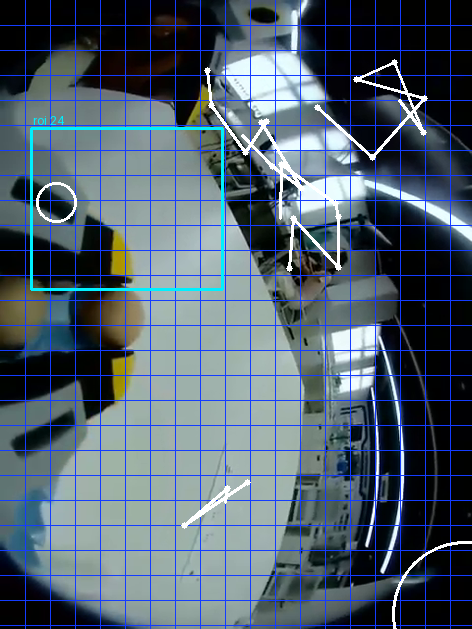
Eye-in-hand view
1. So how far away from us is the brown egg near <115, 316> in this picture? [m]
Roughly 0.10m from the viewpoint.
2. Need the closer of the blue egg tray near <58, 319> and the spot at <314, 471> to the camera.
The blue egg tray near <58, 319> is the nearer one.
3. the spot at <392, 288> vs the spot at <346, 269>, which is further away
It's the spot at <346, 269>.
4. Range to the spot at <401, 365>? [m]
Somewhere near 3.37m.
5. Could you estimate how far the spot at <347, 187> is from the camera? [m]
The spot at <347, 187> sits about 3.02m away.
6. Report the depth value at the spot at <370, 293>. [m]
About 3.37m from the camera.
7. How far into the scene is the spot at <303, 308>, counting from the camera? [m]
2.09m.
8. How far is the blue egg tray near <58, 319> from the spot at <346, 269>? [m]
Best guess: 5.04m.
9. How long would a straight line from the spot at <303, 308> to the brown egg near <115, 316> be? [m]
approx 2.17m
